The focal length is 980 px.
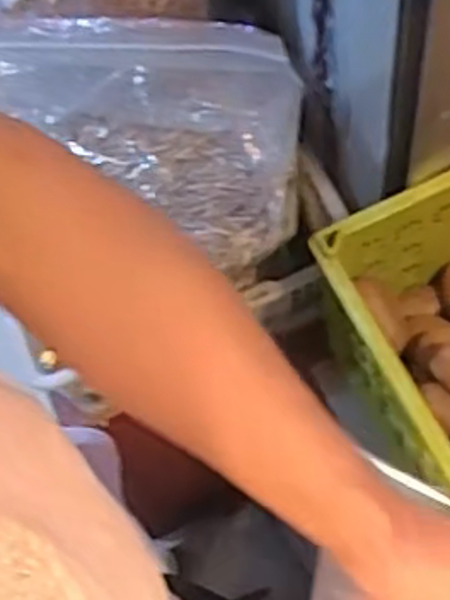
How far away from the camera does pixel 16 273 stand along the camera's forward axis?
442 millimetres

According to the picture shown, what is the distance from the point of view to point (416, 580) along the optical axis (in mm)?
455

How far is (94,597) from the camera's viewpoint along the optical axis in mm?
444

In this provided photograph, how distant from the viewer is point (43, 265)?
1.438 feet

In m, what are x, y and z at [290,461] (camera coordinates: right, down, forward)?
(0.031, 0.075, 0.453)

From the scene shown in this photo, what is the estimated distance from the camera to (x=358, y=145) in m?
0.991

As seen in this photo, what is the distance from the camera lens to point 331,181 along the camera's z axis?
1.066 meters

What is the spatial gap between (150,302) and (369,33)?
51.7 cm

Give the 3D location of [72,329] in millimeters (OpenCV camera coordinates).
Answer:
(-68, 14, 451)

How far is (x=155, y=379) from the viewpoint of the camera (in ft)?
1.477

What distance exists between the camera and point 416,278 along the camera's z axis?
41.27 inches

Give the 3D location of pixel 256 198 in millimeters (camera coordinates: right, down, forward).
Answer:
(29, -89, 863)

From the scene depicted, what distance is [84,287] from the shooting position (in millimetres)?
440
